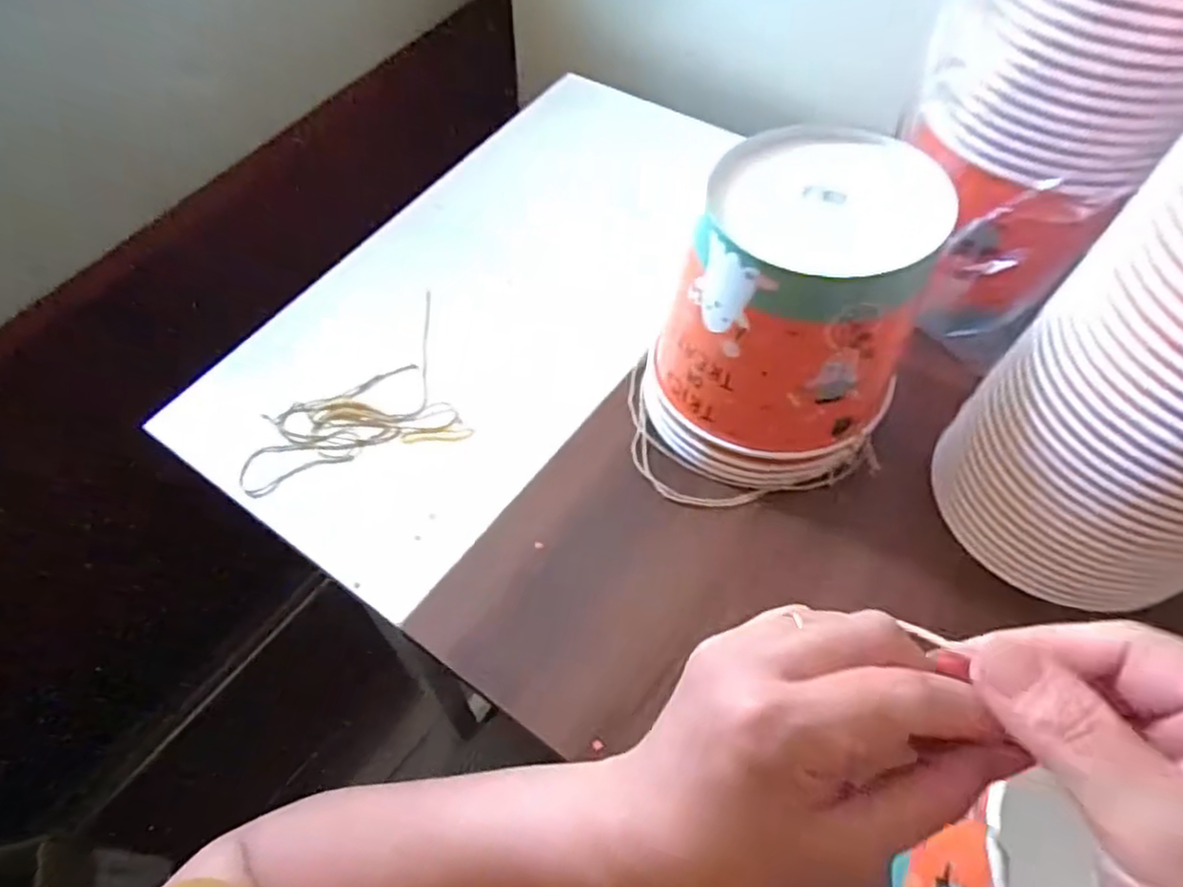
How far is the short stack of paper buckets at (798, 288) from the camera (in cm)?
45.0
